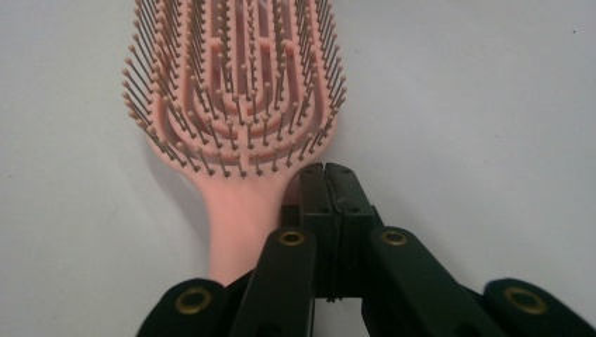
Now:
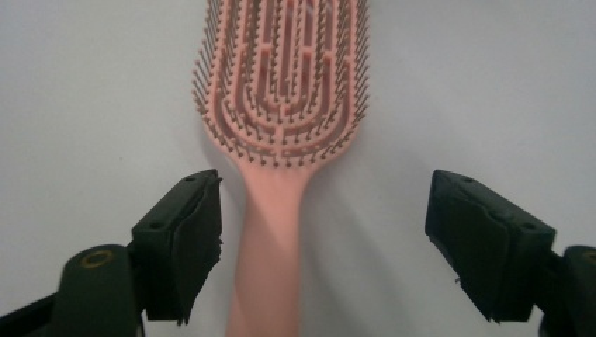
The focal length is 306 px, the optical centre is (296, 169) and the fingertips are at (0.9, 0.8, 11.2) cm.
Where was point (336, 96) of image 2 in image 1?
[279, 64]
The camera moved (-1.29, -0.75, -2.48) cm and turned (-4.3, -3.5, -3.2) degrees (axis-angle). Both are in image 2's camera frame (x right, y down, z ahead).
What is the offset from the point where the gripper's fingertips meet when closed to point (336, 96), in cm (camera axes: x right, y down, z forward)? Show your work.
In image 1: (279, 64)
Lens distortion: small
With the camera's turn undone = (279, 64) rotated by (4.3, 3.5, 3.2) degrees = (304, 37)
Parallax in y = 37 - 96 = -59 px
Pixels from centre = 37 - 169 = -132 px
Depth = (focal length · move down - pixels from centre · move ahead) / parallax = (306 · (-0.75) - (-132) · (-2.48)) / (-59) = (-229.5 - 327.36) / (-59) = -556.86 / (-59) = 9.4 cm
Right of the camera = (x - centre x) · depth / focal length = (336 - 296) · 9.4 / 306 = 1.2 cm
Down from the camera = (y - centre y) · depth / focal length = (96 - 169) · 9.4 / 306 = -2.2 cm
Offset = (right, down, depth) - fingertips = (1.2, -2.2, 9.4) - (0.9, 0.8, 11.2) = (0.3, -3.0, -1.8) cm
Between the fingers? no
